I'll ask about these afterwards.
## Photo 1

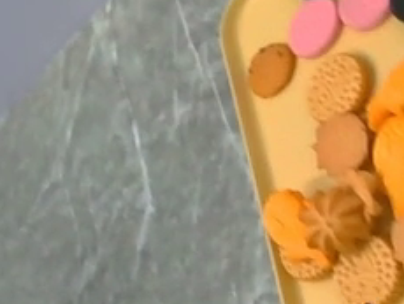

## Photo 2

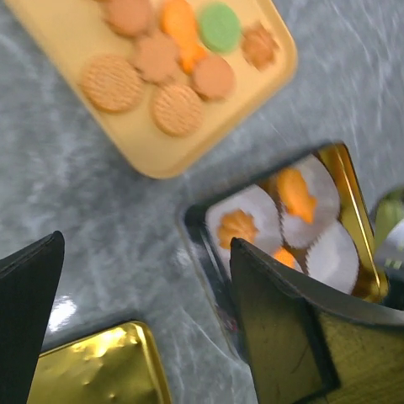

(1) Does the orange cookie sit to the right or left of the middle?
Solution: Left.
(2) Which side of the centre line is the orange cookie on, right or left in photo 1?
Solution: Right.
